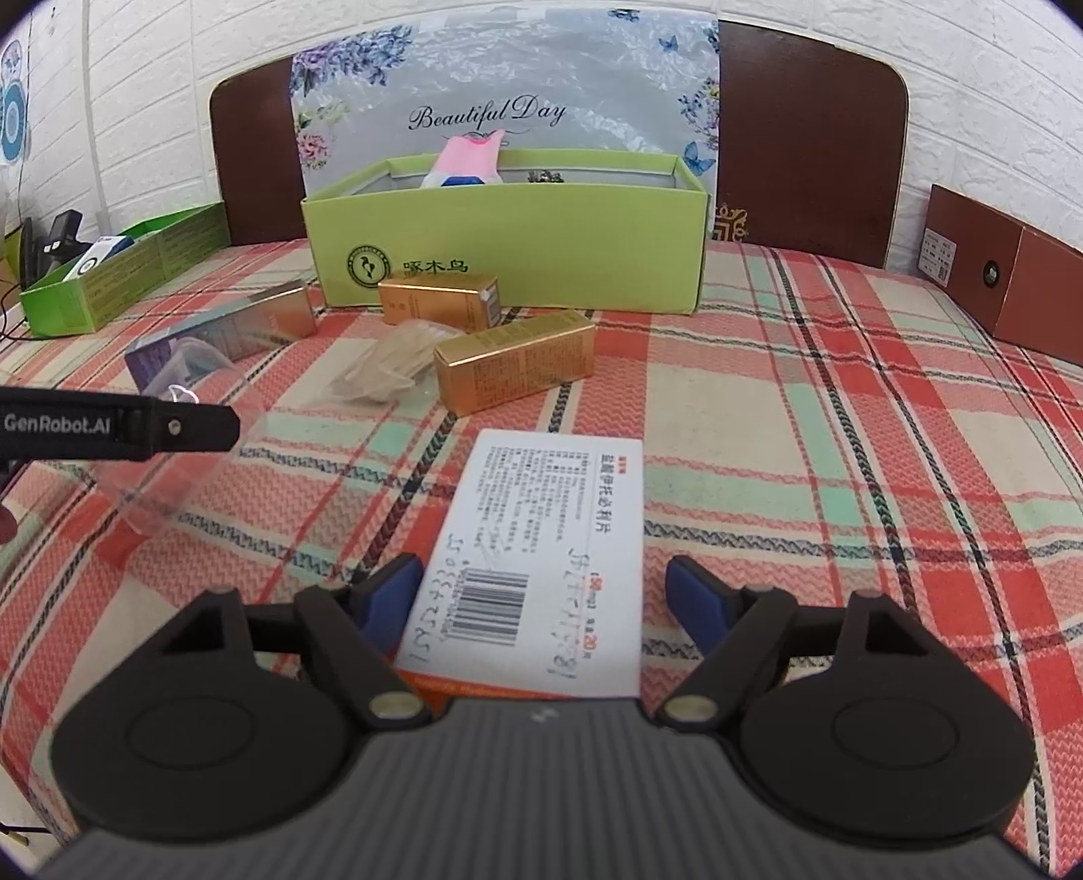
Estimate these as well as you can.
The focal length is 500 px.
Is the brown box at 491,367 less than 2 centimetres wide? No.
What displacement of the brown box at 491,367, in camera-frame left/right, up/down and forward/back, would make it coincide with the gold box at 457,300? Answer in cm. 2.7 to the left; 5.0 up; 6.1 forward
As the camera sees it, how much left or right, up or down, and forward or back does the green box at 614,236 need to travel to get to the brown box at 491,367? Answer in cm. 6.8 to the left; 9.1 down; 5.8 back
